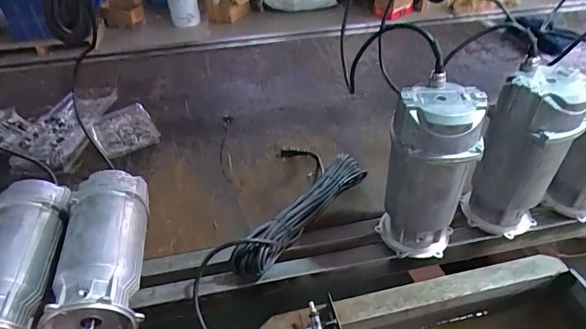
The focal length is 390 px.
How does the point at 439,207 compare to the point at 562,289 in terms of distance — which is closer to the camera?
the point at 439,207

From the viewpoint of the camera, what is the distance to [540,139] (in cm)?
59.6

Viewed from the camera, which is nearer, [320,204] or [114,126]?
[320,204]

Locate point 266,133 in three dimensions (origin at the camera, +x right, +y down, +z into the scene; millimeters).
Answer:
(-74, -88, 1097)

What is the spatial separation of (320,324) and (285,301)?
157 mm

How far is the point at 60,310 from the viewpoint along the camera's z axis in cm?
53.2

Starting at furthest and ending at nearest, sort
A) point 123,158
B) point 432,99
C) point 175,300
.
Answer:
point 123,158 → point 175,300 → point 432,99

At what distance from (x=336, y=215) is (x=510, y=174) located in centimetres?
32.6

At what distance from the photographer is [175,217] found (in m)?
0.906

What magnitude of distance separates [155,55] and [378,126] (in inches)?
35.31

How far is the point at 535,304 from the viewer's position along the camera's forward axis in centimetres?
72.0

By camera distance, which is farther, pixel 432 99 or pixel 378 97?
pixel 378 97

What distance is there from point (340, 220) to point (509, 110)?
365mm

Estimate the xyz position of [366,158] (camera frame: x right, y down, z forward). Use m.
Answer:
(0.193, -0.015, 1.029)

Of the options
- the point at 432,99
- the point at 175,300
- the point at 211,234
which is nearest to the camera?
the point at 432,99

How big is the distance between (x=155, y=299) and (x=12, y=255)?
0.796 feet

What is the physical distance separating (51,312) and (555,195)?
2.945 feet

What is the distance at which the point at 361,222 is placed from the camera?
31.08 inches

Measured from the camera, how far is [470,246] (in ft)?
2.482

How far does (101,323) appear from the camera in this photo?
581mm

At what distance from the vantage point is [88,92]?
1205 mm

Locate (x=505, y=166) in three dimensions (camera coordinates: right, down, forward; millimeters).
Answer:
(370, 4, 684)

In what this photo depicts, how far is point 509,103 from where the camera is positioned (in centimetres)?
62.2
